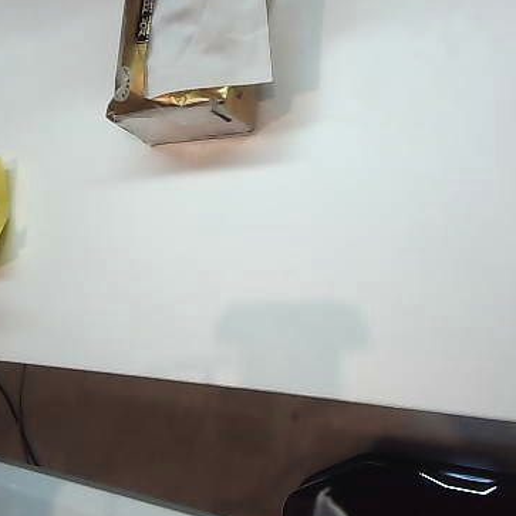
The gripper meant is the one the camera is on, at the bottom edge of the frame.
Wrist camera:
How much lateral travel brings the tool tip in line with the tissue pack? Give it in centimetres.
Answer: 1.2 centimeters right
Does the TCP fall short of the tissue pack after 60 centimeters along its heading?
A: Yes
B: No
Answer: B
